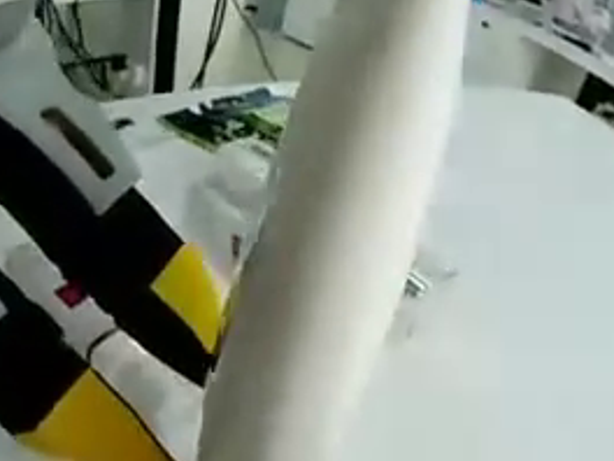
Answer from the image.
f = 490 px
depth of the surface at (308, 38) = 142.1 in
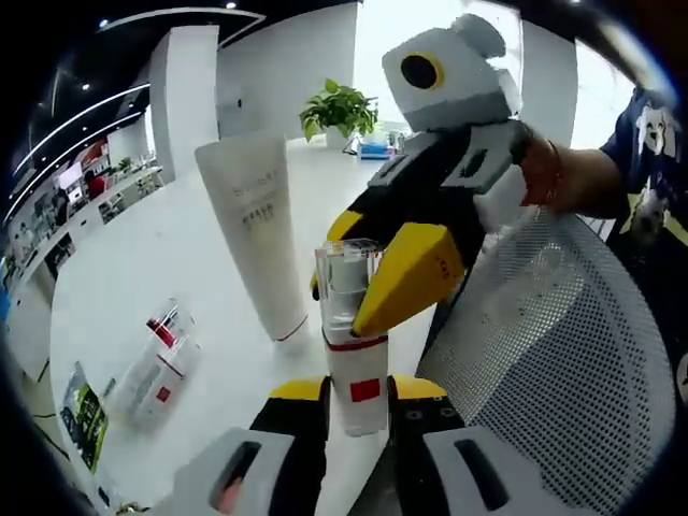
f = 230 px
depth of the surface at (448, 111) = 3.9 in
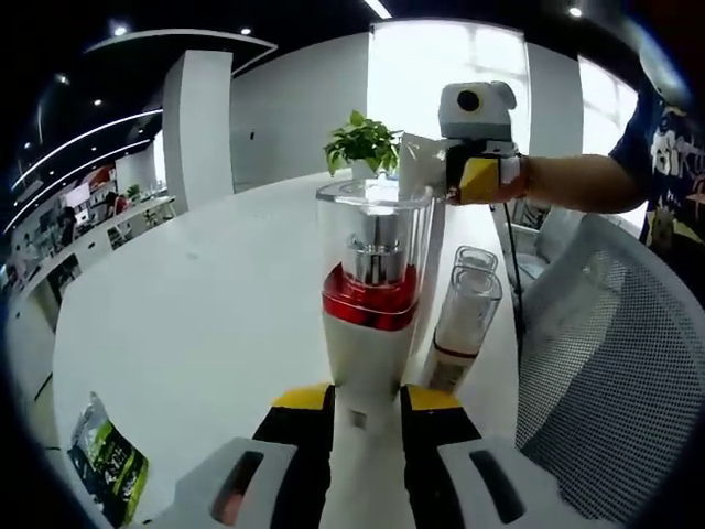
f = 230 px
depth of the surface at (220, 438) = 5.0 in
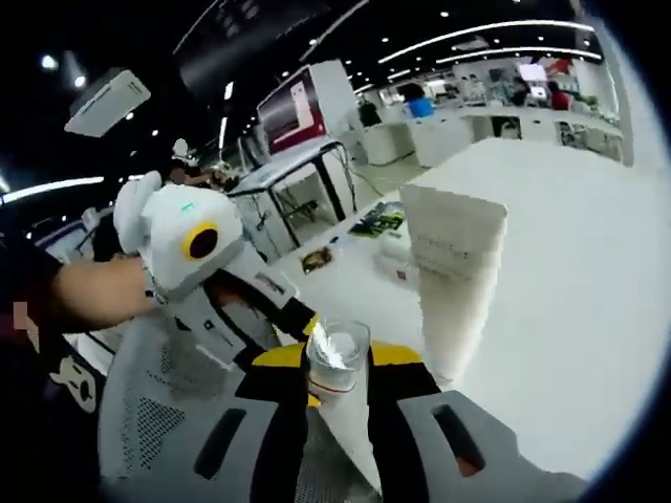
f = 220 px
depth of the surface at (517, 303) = 7.7 in
